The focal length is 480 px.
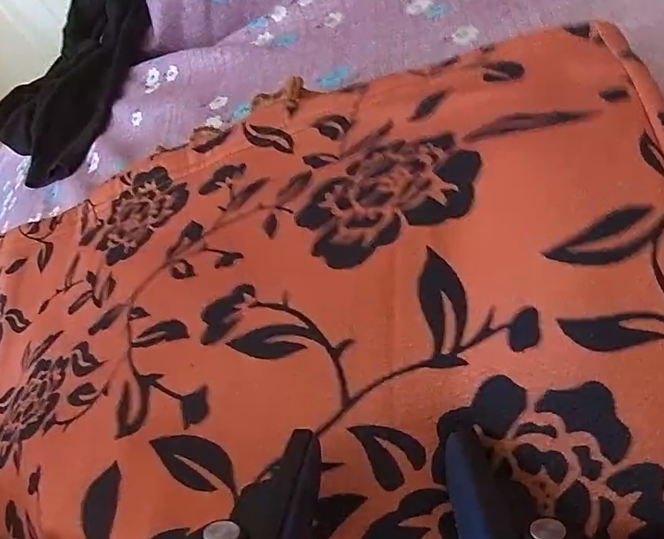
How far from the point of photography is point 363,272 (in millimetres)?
154

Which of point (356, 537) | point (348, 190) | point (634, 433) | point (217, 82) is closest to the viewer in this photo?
point (634, 433)

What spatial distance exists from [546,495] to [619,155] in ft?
0.325

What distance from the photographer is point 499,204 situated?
0.138m

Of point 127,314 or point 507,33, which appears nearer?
point 127,314

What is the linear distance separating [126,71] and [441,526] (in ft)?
1.916

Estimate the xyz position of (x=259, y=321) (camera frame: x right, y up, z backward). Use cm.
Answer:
(-2.5, -1.8, -16.2)

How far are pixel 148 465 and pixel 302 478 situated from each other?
0.073 m

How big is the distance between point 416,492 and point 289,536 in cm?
4.1

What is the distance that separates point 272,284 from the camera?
17.4 cm

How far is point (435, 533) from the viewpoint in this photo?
0.323ft

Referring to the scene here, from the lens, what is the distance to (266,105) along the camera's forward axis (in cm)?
27.2

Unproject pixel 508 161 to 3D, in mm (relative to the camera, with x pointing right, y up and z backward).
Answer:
(56, 36, -145)

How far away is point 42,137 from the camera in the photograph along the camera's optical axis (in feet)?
1.641

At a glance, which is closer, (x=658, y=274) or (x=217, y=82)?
(x=658, y=274)

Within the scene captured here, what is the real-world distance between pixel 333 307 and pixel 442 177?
58 mm

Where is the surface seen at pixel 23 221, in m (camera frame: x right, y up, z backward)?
(-0.368, 0.065, -0.483)

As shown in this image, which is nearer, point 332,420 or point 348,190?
point 332,420

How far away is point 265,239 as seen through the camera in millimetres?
198

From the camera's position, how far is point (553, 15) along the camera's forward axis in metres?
0.246

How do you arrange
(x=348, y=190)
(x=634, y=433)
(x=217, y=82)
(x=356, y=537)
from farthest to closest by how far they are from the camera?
(x=217, y=82) → (x=348, y=190) → (x=356, y=537) → (x=634, y=433)

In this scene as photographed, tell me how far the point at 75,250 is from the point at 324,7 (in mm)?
287

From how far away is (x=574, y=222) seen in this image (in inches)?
4.66
